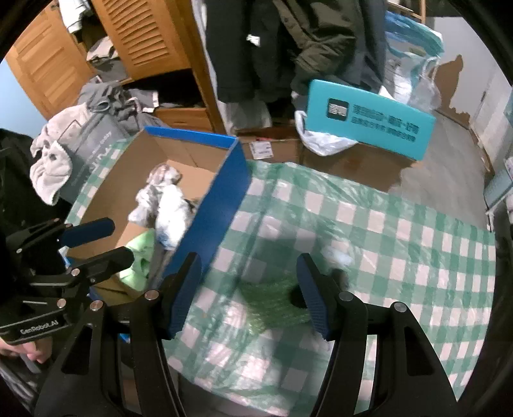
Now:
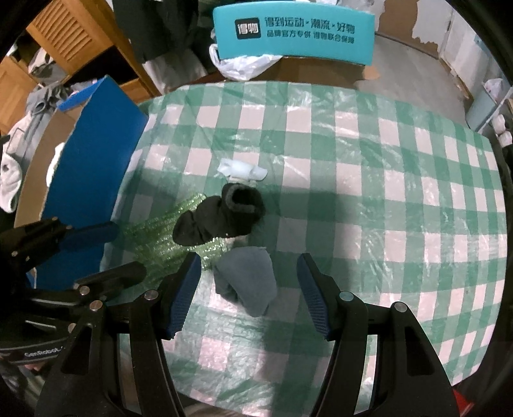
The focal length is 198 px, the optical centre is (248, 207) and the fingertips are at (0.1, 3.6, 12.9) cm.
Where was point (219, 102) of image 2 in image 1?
[322, 192]
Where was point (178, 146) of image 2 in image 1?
[289, 223]
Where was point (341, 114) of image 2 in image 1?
[402, 221]
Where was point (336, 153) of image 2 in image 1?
[394, 251]
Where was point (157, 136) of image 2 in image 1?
[271, 209]
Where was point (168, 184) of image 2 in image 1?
[280, 255]
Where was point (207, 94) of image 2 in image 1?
[313, 181]
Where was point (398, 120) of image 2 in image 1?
[435, 227]
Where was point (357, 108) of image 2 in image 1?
[412, 217]
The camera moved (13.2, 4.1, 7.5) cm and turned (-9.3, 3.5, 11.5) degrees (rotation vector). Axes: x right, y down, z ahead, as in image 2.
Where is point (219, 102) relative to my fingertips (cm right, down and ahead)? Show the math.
Same point in image 1: (322, 192)
Lens distortion: too large to triangulate
Depth ≈ 23.6 cm
Right of the camera ≈ -3.8 cm
Down from the camera ≈ -13.9 cm
Offset = (right, down, depth) − fingertips = (-3.8, -13.9, 23.6) − (0.1, 3.6, 12.9) = (-3.9, -17.5, 10.7) cm
Between the fingers? no
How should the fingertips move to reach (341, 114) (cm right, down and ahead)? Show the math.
Same point in image 1: (402, 221)
Lens distortion: too large to triangulate
Depth ≈ 20.2 cm
Right of the camera ≈ 11.3 cm
Down from the camera ≈ -11.3 cm
Offset = (right, down, depth) − fingertips = (11.3, -11.3, 20.2) − (0.1, 3.6, 12.9) = (11.2, -14.9, 7.3) cm
Between the fingers? no
